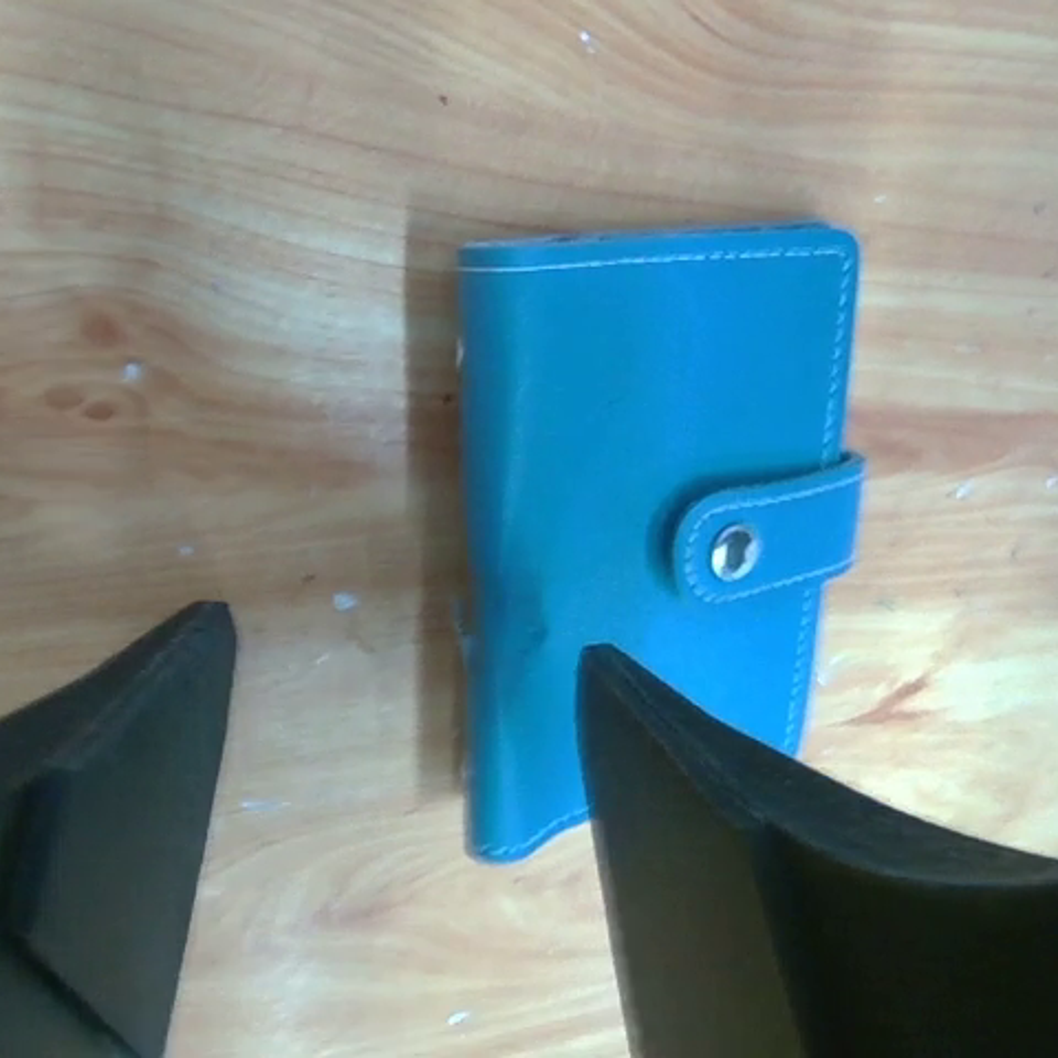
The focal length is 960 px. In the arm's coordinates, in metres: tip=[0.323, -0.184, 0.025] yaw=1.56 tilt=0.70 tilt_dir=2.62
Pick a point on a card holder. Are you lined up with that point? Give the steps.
Card holder: pixel (662, 474)
Going straight down, the gripper lands at: (358, 623)
Error right in the picture ≈ 0.047 m
Error up in the picture ≈ 0.027 m
Picture right, in the arm's axes = (cos(yaw), sin(yaw)) = (cos(1.56), sin(1.56)) = (0.011, 1.000)
Picture up, in the arm's axes = (-sin(yaw), cos(yaw)) = (-1.000, 0.011)
Move = error right × picture right + error up × picture up = 0.047 × (0.011, 1.000) + 0.027 × (-1.000, 0.011) = (-0.026, 0.047) m
Target = tip + move = (0.323, -0.184) + (-0.026, 0.047) = (0.297, -0.137) m
Distance to move = √((-0.026)² + 0.047²) = 0.054 m
Lined up (within 0.02 m)? 0.054 ≥ 0.02, so no
